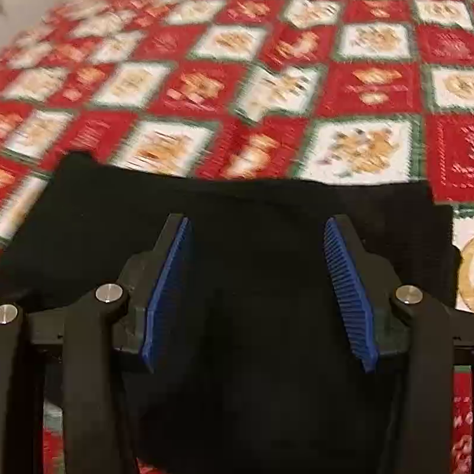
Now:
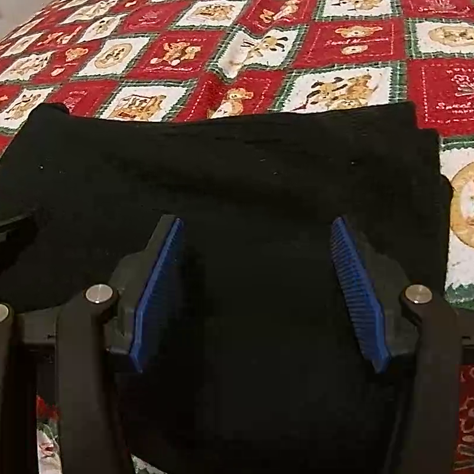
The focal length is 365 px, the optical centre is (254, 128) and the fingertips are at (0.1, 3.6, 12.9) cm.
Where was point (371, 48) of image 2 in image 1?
[390, 98]
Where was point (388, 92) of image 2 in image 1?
[408, 151]
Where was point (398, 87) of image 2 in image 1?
[417, 145]
